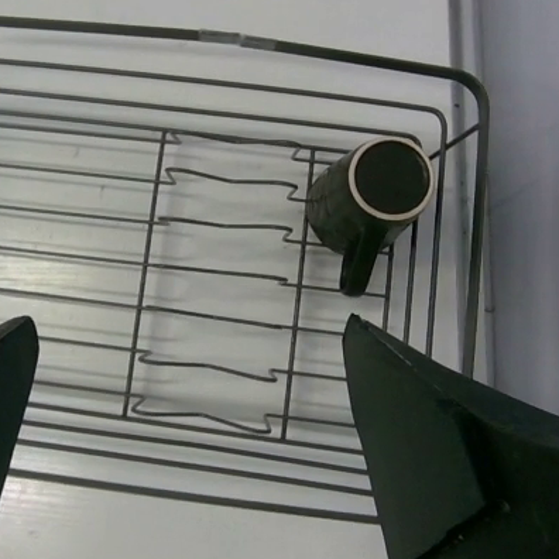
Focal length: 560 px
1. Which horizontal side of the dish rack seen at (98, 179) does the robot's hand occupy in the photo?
right
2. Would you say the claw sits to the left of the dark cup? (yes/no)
yes
